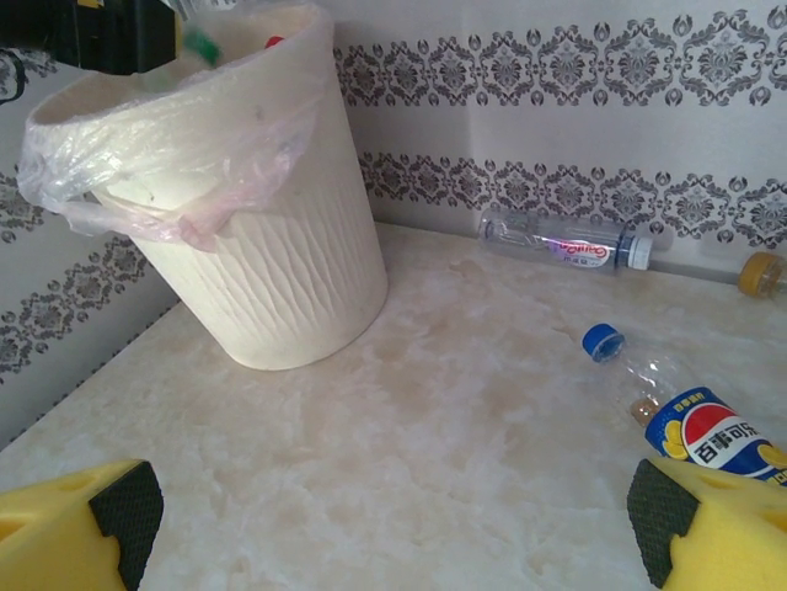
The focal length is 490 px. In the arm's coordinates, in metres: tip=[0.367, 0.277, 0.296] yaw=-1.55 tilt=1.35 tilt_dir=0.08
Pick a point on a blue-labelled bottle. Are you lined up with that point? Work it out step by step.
Blue-labelled bottle: at (705, 436)
Spot straight below the gripper: below the picture
Offset right in the picture ~ 0.150 m
Offset up in the picture ~ 0.134 m
Picture right, in the arm's axes = (cos(yaw), sin(yaw)) = (cos(-1.55), sin(-1.55)) = (0.021, -1.000)
Picture up, in the arm's axes = (-sin(yaw), cos(yaw)) = (1.000, 0.021)
Move = offset right * picture right + offset up * picture up = 0.150 * (0.021, -1.000) + 0.134 * (1.000, 0.021) = (0.137, -0.147) m
New position = tip + move = (0.367, 0.277) + (0.137, -0.147) = (0.504, 0.130) m
Distance to move = sqrt(0.137**2 + (-0.147)**2) = 0.201 m
Lined up (within 0.02 m)? 0.201 >= 0.02, so no
